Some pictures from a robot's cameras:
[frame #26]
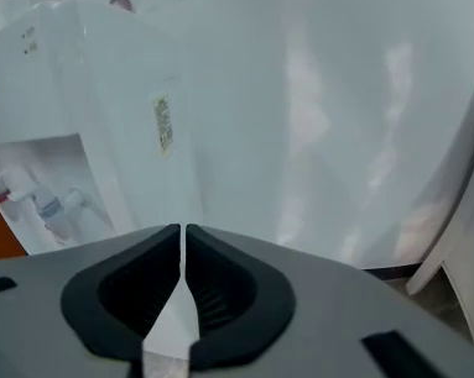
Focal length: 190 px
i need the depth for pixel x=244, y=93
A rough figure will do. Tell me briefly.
The photo places pixel x=244, y=93 at a depth of 36 cm.
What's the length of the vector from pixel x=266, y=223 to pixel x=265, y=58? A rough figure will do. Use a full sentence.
The real-world distance between pixel x=266, y=223 and pixel x=265, y=58 is approximately 41 cm.
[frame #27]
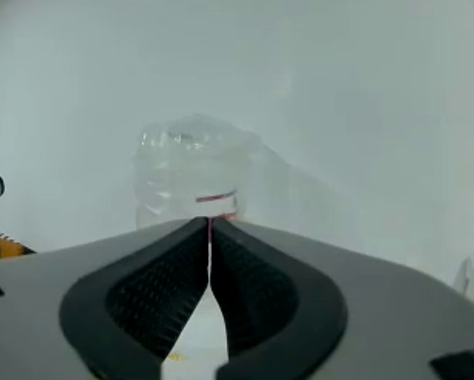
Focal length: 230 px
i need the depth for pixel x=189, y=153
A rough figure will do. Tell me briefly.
Pixel x=189, y=153 lies at roughly 46 cm from the camera.
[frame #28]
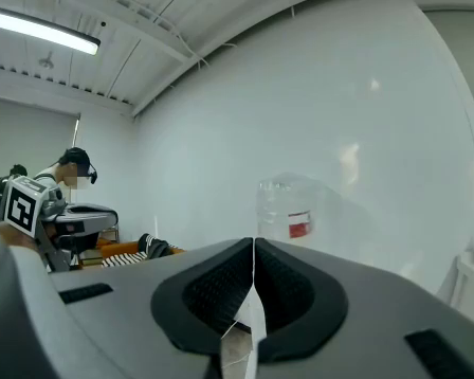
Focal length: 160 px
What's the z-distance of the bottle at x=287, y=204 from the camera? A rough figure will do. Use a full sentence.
In this image, the depth of the bottle at x=287, y=204 is roughly 62 cm.
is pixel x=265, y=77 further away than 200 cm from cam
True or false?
false
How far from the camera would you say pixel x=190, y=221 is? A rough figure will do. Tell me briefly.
Measured from the camera, pixel x=190, y=221 is 154 cm away.
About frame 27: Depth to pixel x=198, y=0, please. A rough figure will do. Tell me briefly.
Pixel x=198, y=0 sits 67 cm from the camera.
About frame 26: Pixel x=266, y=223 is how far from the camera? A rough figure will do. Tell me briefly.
Pixel x=266, y=223 appears at a camera distance of 54 cm.
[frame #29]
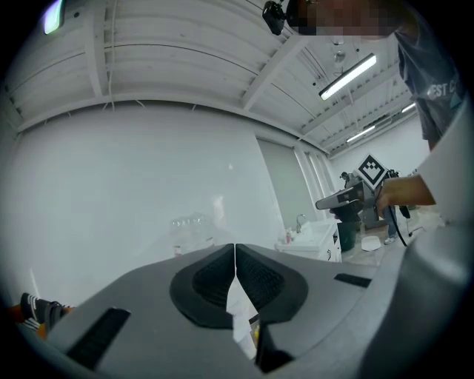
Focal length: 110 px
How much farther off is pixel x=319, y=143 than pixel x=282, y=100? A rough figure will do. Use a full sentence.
The depth gap between pixel x=282, y=100 and the farther pixel x=319, y=143 is 155 cm.
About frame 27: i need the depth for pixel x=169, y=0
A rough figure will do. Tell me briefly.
The z-distance from the camera to pixel x=169, y=0 is 69 cm.
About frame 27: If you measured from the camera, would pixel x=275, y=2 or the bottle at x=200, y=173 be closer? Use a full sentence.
Between pixel x=275, y=2 and the bottle at x=200, y=173, the one more in the foreground is the bottle at x=200, y=173.
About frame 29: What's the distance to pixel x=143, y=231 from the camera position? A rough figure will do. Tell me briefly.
Pixel x=143, y=231 appears at a camera distance of 65 cm.
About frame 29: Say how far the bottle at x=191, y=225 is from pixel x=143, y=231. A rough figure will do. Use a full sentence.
The 3D distance between the bottle at x=191, y=225 and pixel x=143, y=231 comes to 46 cm.
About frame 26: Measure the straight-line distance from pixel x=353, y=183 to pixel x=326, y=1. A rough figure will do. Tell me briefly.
Going straight from pixel x=353, y=183 to pixel x=326, y=1 covers 40 cm.
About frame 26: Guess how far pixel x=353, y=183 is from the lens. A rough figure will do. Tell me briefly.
The camera sees pixel x=353, y=183 at a depth of 46 cm.
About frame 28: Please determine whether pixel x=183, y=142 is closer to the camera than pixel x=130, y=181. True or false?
true
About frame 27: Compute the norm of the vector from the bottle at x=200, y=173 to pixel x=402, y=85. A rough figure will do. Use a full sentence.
The actual distance between the bottle at x=200, y=173 and pixel x=402, y=85 is close to 68 cm.
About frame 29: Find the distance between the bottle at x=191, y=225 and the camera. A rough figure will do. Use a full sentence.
Looking through the camera, the bottle at x=191, y=225 is about 54 cm away.
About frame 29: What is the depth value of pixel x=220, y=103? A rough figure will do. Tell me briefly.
The distance from the camera to pixel x=220, y=103 is 123 cm.
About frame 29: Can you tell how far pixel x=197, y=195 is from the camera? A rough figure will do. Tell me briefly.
Measured from the camera, pixel x=197, y=195 is 94 cm away.
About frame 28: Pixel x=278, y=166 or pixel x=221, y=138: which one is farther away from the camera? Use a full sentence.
Of pixel x=278, y=166 and pixel x=221, y=138, the one farther from the camera is pixel x=221, y=138.
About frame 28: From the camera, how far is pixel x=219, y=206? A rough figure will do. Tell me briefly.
The depth of pixel x=219, y=206 is 130 cm.
